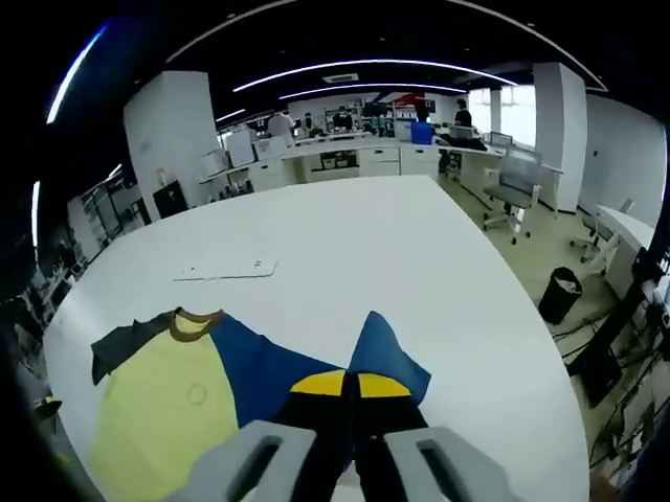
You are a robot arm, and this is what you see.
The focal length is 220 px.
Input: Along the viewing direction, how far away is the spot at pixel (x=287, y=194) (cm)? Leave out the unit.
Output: 81.1
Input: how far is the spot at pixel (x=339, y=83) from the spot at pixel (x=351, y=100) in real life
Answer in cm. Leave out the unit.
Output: 66.3
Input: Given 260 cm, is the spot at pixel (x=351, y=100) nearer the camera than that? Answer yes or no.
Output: No.
